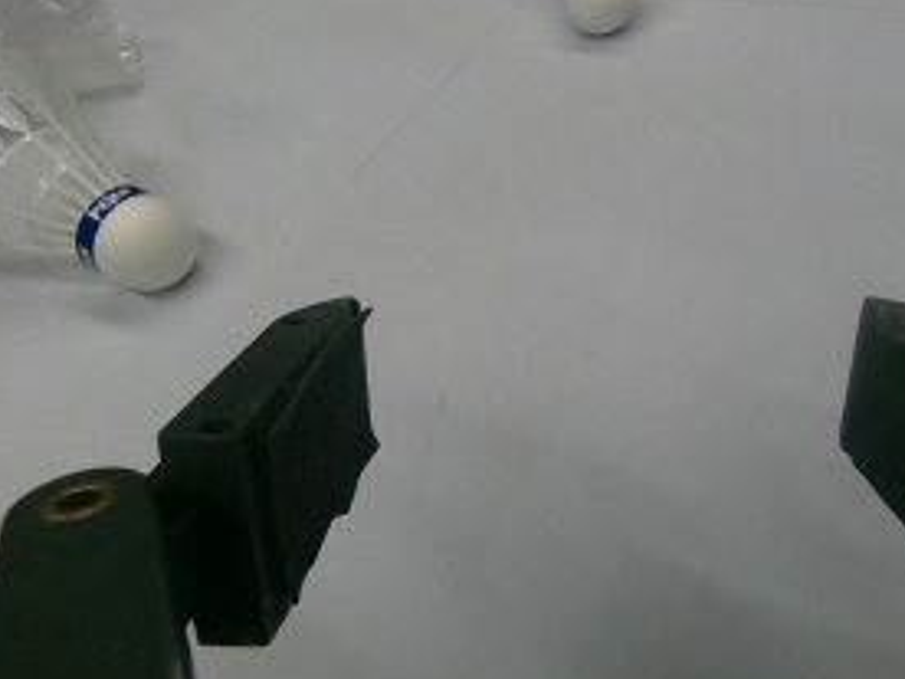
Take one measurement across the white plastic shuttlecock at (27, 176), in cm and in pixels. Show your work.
Real size ≈ 4.9 cm
Opposite edges: (11, 252), (49, 82)
Size in pixels = √((49 − 11)² + (252 − 82)²) = 174 px
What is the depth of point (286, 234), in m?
0.207
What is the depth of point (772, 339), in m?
0.160
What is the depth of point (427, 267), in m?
0.189
